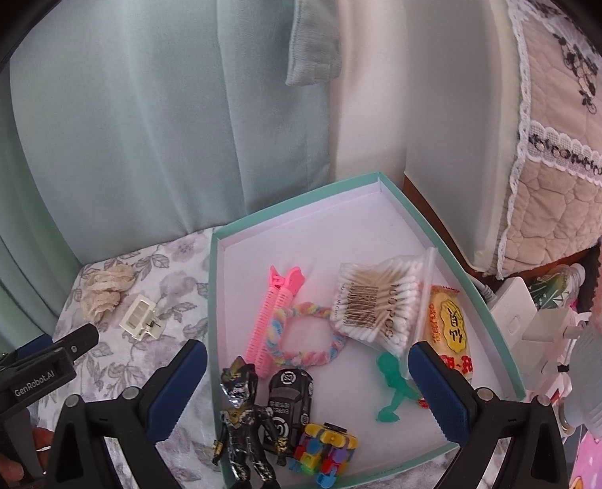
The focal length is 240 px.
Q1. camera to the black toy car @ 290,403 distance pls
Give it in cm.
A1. 14.4

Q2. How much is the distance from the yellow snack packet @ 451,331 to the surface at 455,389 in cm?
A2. 10.2

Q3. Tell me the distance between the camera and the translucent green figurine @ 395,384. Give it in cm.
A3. 14.3

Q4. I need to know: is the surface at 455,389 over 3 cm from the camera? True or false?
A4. true

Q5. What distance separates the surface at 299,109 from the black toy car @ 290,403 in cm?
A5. 29.6

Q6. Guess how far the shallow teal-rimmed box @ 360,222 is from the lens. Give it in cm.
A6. 27.6

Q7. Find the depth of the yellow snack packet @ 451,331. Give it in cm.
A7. 14.2

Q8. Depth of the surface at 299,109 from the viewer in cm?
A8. 26.1

